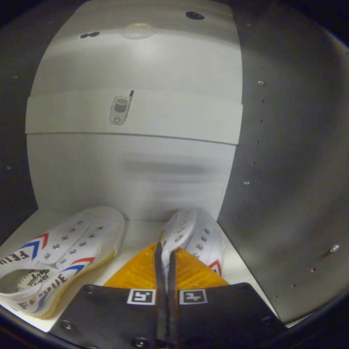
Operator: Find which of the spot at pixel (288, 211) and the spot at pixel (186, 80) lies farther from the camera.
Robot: The spot at pixel (186, 80).
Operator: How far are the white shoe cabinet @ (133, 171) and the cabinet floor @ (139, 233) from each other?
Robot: 105 millimeters.
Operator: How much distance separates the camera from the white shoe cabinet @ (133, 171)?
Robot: 234 millimeters.
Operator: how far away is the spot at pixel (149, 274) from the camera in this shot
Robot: 88 millimeters.
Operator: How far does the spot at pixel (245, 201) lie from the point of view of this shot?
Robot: 205 millimeters.
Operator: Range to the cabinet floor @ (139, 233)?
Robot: 227 millimeters.
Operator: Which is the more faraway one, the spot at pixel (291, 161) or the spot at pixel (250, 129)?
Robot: The spot at pixel (250, 129).
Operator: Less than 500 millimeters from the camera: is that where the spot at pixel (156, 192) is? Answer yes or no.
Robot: Yes.
